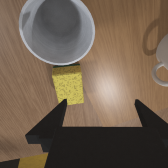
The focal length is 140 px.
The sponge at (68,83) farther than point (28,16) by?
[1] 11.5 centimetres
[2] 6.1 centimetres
[1] 11.5 centimetres
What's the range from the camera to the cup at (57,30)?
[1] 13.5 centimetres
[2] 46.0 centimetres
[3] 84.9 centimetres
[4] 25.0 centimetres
[4] 25.0 centimetres
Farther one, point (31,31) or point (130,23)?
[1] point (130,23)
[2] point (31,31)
[1] point (130,23)
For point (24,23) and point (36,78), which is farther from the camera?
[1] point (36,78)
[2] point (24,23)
[1] point (36,78)
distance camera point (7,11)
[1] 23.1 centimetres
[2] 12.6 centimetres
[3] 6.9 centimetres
[1] 23.1 centimetres
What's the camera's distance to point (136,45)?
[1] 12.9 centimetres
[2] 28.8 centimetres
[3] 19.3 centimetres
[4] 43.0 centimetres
[2] 28.8 centimetres
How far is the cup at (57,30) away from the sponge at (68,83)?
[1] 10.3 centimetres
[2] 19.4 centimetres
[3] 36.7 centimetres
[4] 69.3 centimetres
[1] 10.3 centimetres
